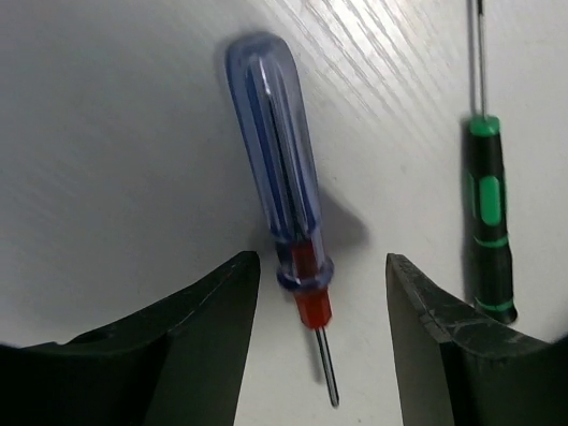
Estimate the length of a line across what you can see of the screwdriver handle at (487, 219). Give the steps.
True span ≈ 1.2 cm
Endpoints: (473, 221), (506, 218)
Apparent span = sqrt((506 - 473)^2 + (221 - 218)^2) = 33 px
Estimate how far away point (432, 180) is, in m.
0.16
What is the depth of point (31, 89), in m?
0.11
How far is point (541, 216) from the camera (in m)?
0.18
